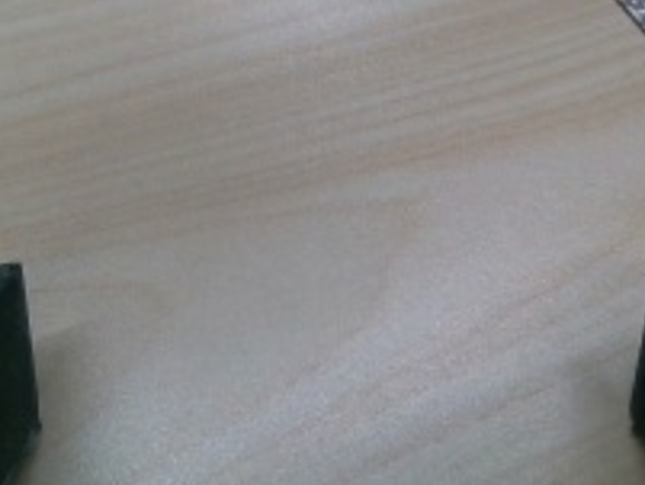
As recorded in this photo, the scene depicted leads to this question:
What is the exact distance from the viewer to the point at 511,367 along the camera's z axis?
105 mm

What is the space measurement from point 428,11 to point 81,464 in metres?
0.104

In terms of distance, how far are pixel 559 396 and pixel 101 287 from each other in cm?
7.0

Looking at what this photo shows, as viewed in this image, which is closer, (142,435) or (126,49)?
(142,435)

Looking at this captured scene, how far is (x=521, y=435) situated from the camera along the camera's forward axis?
100 mm

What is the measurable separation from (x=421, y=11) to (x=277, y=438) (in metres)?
0.088

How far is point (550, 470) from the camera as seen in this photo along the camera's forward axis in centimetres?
9.8

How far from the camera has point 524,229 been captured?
11.7 cm

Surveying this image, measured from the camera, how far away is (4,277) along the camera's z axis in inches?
3.06

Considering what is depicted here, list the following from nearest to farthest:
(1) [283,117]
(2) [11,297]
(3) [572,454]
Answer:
(2) [11,297] < (3) [572,454] < (1) [283,117]

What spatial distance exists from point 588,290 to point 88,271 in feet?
0.258

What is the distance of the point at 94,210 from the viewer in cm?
11.2

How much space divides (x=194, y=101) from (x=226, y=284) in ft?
0.122

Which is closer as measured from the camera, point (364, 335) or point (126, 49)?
point (364, 335)

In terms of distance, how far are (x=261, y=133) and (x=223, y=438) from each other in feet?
0.176

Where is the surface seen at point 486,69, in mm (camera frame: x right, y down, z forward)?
(30, -32, 133)

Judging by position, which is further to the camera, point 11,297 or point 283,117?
point 283,117

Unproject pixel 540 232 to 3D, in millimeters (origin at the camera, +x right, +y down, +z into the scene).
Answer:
(35, -2, 117)

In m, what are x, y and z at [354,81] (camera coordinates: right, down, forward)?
(0.006, -0.030, 0.129)

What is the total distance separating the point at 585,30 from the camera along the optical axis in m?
0.140

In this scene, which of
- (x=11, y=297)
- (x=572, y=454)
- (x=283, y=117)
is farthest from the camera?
(x=283, y=117)

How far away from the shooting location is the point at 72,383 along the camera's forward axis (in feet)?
0.322

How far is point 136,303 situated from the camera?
10.5cm
